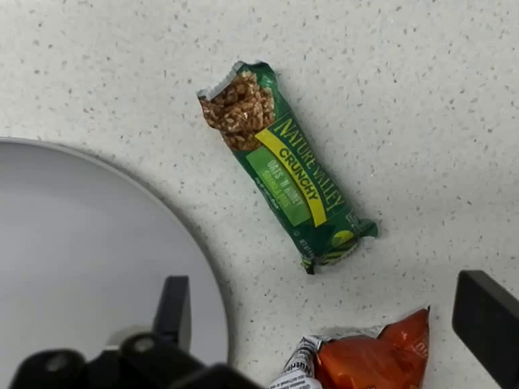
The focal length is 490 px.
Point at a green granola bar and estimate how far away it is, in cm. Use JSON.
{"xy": [244, 107], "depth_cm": 27.5}
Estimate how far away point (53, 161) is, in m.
0.289
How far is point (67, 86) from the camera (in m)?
0.286
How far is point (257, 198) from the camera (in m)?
0.313
